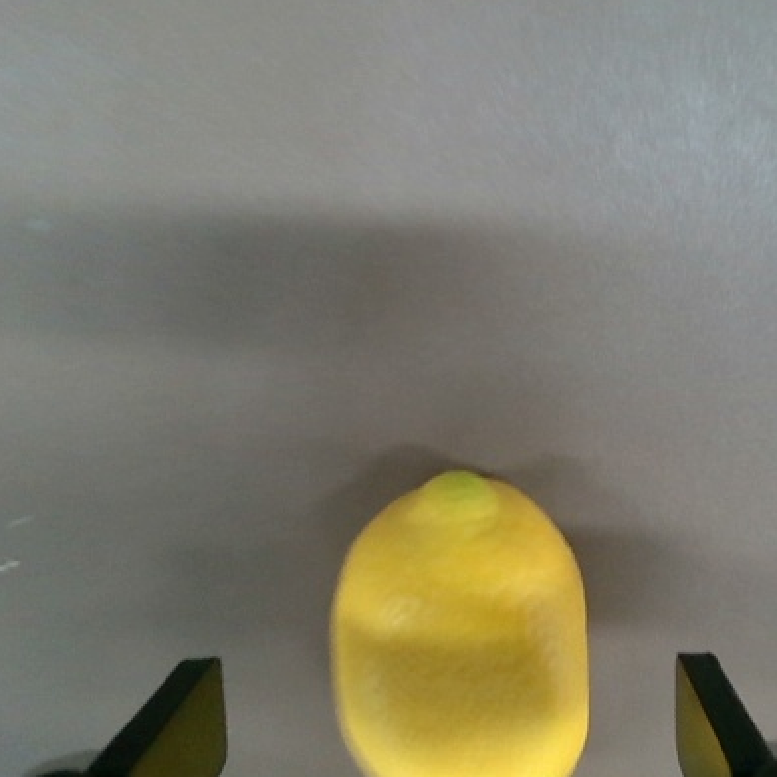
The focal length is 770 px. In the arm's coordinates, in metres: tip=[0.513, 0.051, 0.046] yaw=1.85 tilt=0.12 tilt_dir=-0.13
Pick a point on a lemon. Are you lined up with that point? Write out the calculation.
Lemon: at (460, 655)
Spot straight below the gripper: (450, 668)
Error right in the image: about 0.002 m
Error up in the image: about 0.003 m
Image right, in the arm's axes = (cos(yaw), sin(yaw)) = (cos(1.85), sin(1.85)) = (-0.276, 0.961)
Image up, in the arm's axes = (-sin(yaw), cos(yaw)) = (-0.961, -0.276)
Move = error right * image right + error up * image up = 0.002 * (-0.276, 0.961) + 0.003 * (-0.961, -0.276) = (-0.003, 0.001) m
Target = tip + move = (0.513, 0.051) + (-0.003, 0.001) = (0.510, 0.052) m
Distance to move = sqrt((-0.003)^2 + 0.001^2) = 0.003 m
Lined up (within 0.02 m)? 0.003 < 0.02, so yes
